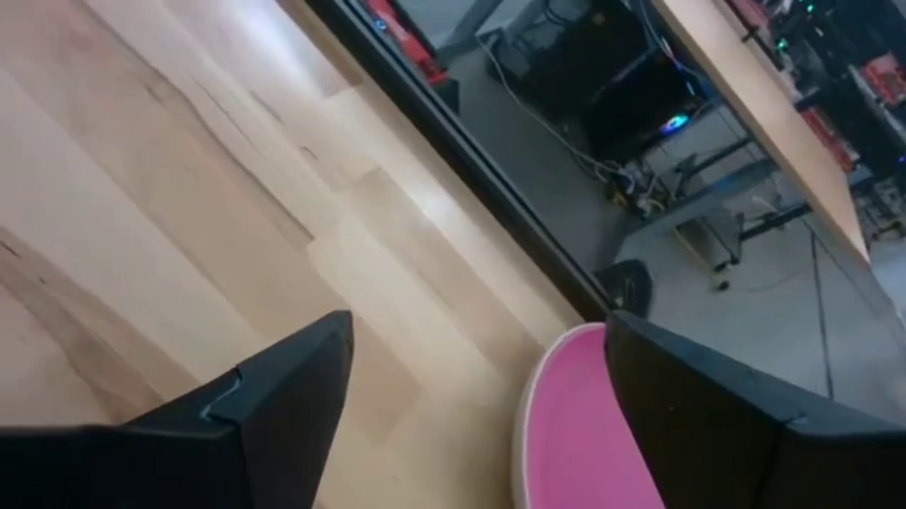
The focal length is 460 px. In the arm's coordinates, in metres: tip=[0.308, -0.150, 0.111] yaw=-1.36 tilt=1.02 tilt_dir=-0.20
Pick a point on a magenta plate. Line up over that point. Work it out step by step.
Magenta plate: at (568, 423)
Where the gripper would land: (314, 416)
Offset right in the picture ≈ 0.152 m
Offset up in the picture ≈ 0.011 m
Picture right, in the arm's axes = (cos(yaw), sin(yaw)) = (cos(-1.36), sin(-1.36)) = (0.209, -0.978)
Picture up, in the arm's axes = (-sin(yaw), cos(yaw)) = (0.978, 0.209)
Move = offset right × picture right + offset up × picture up = 0.152 × (0.209, -0.978) + 0.011 × (0.978, 0.209) = (0.043, -0.146) m
New position = tip + move = (0.308, -0.150) + (0.043, -0.146) = (0.351, -0.296) m
Distance to move = √(0.043² + (-0.146)²) = 0.152 m
Lined up before the move (within 0.02 m)? 0.152 ≥ 0.02, so no
